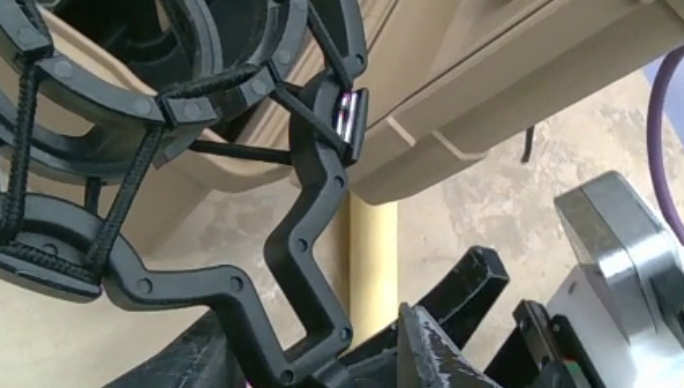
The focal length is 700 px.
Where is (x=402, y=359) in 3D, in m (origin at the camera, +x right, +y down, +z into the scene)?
(0.011, 0.031, 0.129)

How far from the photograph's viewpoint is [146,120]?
10.8 centimetres

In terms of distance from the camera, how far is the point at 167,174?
0.329 m

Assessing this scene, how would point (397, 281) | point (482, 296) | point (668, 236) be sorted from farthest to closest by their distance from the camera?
point (397, 281)
point (482, 296)
point (668, 236)

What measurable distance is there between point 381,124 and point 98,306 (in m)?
0.249

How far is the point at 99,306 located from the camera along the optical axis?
408 mm

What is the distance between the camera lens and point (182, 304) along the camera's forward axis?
115mm

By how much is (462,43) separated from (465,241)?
0.261 m

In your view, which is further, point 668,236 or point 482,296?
point 482,296

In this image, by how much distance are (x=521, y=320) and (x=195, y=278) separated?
7.20 inches

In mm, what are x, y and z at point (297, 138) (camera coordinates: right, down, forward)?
(-8, -10, 131)

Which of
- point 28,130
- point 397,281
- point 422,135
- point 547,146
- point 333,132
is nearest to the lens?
point 28,130

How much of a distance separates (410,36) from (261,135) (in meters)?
0.090

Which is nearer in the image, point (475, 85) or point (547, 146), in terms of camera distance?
point (475, 85)

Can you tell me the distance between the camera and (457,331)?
27.5 centimetres

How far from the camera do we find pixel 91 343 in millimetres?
397

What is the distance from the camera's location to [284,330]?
0.457 meters

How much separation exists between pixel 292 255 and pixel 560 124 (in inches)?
24.69

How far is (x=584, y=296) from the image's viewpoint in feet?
0.771

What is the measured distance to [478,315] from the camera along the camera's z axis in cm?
27.3

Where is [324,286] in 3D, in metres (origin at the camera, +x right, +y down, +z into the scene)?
(-0.003, 0.016, 0.124)

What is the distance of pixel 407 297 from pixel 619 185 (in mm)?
309

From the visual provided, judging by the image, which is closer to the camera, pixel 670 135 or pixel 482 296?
pixel 482 296
